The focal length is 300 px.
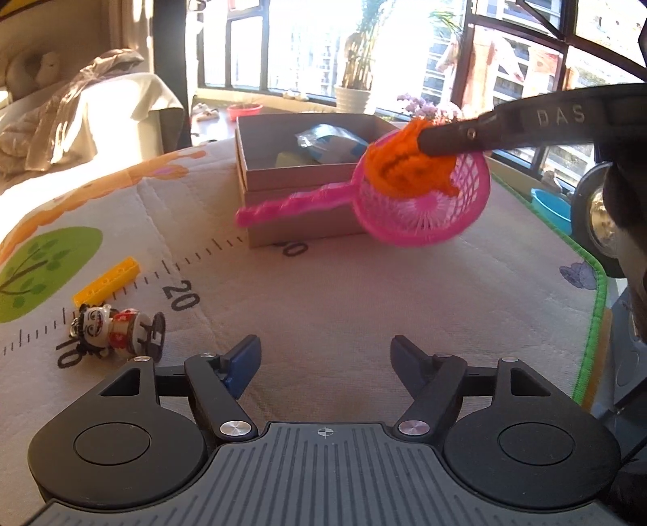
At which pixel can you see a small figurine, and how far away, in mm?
[117, 327], 143 mm

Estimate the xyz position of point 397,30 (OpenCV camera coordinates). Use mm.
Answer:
(541, -1744, 1670)

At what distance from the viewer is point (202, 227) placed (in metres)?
0.267

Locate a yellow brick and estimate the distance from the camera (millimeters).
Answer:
[106, 280], 189 millimeters

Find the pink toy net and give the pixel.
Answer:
[425,202]

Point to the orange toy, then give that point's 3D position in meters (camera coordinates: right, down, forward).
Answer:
[409, 166], at (0.041, -0.048, 0.135)

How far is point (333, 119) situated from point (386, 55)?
6.551 feet

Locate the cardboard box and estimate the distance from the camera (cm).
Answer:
[283,178], 21.5 cm

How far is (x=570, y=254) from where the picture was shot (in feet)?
0.896

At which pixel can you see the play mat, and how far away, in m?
(364, 307), 0.207 m

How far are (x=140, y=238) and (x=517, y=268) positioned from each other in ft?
1.192

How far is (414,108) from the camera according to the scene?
1.607 metres

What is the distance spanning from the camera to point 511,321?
0.200 meters

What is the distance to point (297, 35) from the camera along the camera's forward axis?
7.807 ft

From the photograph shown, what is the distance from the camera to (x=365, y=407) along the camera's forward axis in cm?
14.9

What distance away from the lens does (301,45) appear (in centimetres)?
242.4

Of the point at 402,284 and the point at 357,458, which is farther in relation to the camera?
the point at 402,284

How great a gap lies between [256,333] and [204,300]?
4.8 centimetres

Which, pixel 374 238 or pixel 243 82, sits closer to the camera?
pixel 374 238

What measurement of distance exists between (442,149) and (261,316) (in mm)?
147

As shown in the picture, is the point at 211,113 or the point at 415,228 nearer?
the point at 415,228

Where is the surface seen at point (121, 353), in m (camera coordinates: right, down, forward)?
(-0.119, 0.051, 0.144)

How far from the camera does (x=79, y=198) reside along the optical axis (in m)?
0.304
